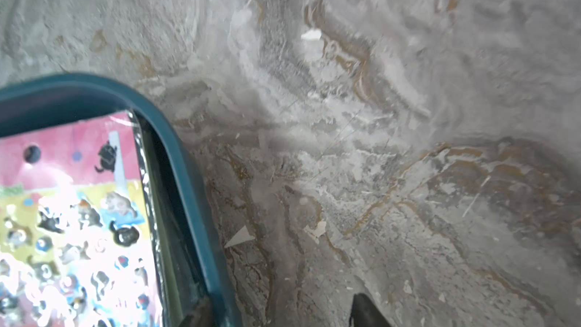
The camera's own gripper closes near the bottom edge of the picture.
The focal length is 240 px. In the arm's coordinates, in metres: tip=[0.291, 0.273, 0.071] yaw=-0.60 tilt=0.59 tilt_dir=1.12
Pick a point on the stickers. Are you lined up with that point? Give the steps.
Stickers: at (45, 238)
Where the gripper would land: (297, 268)
Error right in the picture: about -0.115 m
Error up in the picture: about 0.022 m
Picture right, in the arm's axes = (cos(yaw), sin(yaw)) = (cos(-0.60), sin(-0.60)) = (0.825, -0.565)
Picture up, in the arm's axes = (-sin(yaw), cos(yaw)) = (0.565, 0.825)
Move = error right * picture right + error up * picture up = -0.115 * (0.825, -0.565) + 0.022 * (0.565, 0.825) = (-0.082, 0.083) m
New position = tip + move = (0.291, 0.273) + (-0.082, 0.083) = (0.209, 0.356) m
Distance to move = sqrt((-0.082)^2 + 0.083^2) = 0.117 m
Lined up (within 0.02 m)? 0.117 >= 0.02, so no
